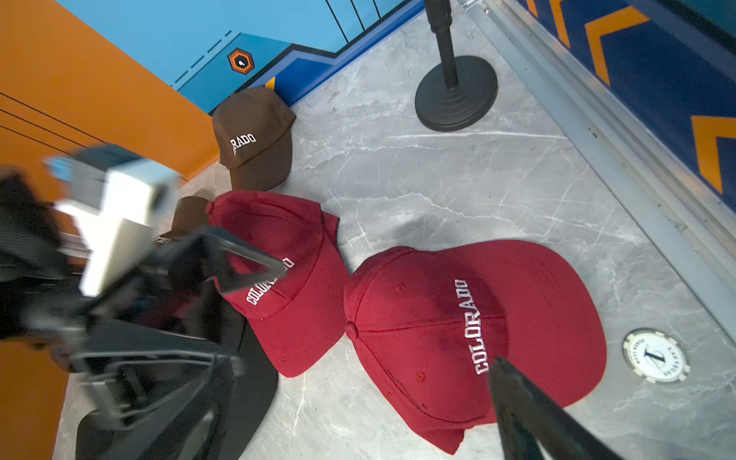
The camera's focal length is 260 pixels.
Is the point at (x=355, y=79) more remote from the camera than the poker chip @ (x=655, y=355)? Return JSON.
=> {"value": true}
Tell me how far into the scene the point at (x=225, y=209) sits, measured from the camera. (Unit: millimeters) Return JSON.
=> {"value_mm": 330}
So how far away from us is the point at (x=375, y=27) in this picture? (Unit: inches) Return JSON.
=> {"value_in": 19.8}
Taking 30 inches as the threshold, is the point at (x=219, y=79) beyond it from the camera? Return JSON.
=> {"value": false}
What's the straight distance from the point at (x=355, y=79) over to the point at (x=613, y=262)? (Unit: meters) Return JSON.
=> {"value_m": 0.458}
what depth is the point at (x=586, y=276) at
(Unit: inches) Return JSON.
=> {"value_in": 10.2}
